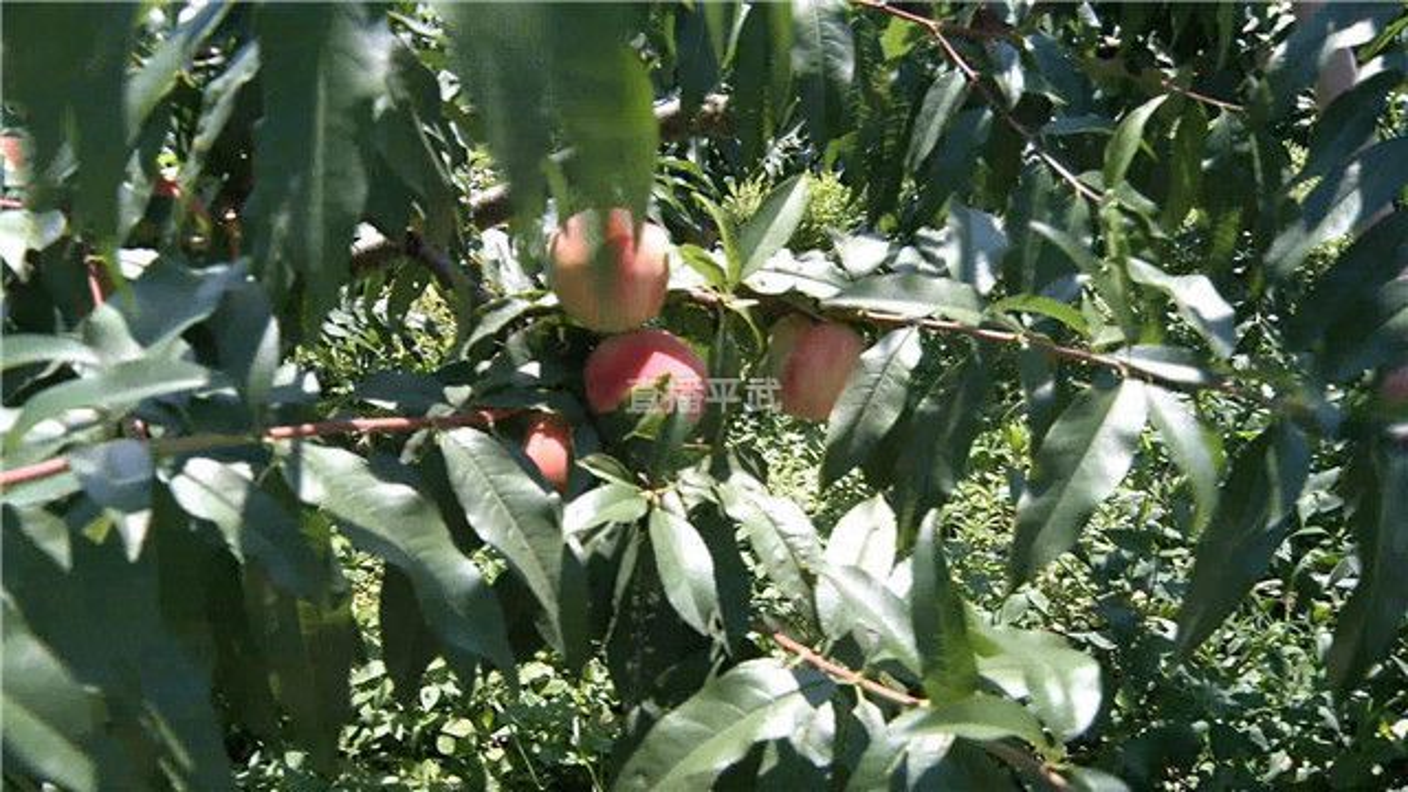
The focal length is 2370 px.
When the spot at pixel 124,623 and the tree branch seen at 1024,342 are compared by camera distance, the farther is the tree branch seen at 1024,342.
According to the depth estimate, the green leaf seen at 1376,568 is 1204 millimetres from the camera.
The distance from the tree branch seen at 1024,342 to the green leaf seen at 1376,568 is 214 millimetres.
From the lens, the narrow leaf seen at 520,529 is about 1206 millimetres away.
